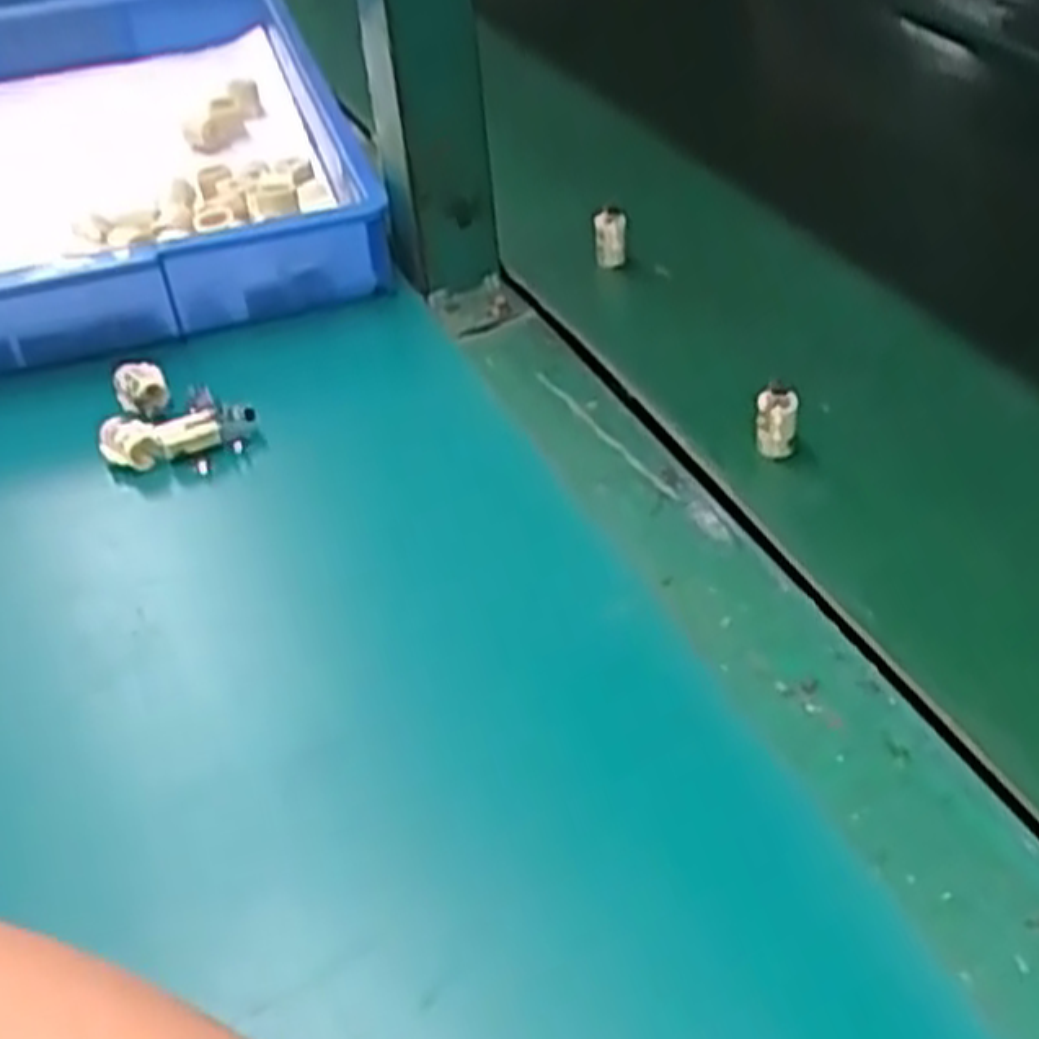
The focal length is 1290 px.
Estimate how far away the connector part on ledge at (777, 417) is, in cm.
48.0
